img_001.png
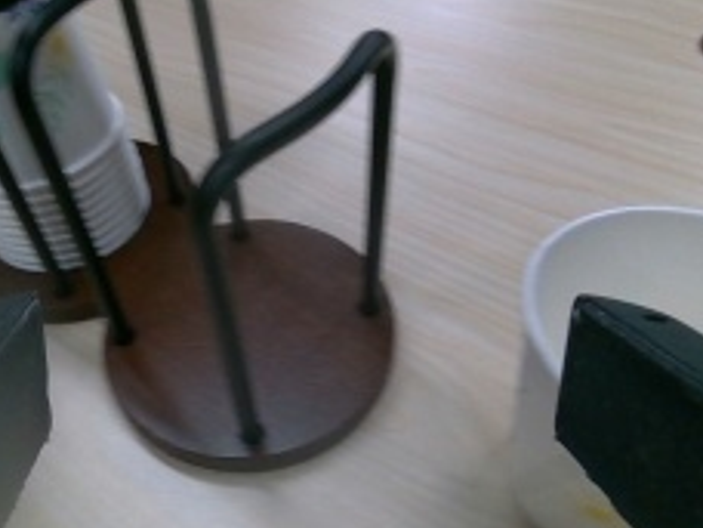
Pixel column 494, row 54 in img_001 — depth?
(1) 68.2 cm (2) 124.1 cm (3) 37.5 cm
3

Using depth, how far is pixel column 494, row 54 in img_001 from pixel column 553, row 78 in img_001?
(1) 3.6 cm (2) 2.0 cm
1

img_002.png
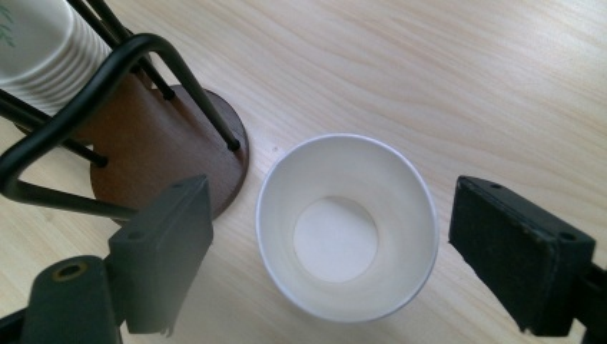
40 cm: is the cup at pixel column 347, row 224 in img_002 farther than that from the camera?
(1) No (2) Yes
1

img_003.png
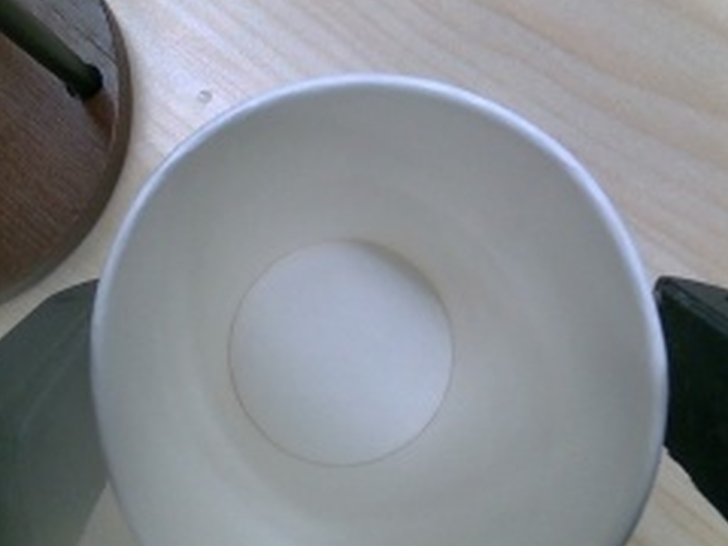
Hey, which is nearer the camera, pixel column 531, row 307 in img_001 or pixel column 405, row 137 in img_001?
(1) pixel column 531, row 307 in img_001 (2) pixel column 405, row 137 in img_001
1

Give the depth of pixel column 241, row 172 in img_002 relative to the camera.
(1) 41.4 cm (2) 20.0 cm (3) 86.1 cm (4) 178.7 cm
2

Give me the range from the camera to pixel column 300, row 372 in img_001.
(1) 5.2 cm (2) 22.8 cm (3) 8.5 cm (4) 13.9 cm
2

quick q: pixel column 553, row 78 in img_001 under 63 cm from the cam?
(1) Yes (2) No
1

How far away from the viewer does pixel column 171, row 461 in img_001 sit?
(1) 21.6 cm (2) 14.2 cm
1

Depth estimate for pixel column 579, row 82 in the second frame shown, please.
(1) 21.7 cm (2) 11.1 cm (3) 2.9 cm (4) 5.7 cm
1

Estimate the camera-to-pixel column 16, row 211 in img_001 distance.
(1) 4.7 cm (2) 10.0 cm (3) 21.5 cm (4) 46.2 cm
3

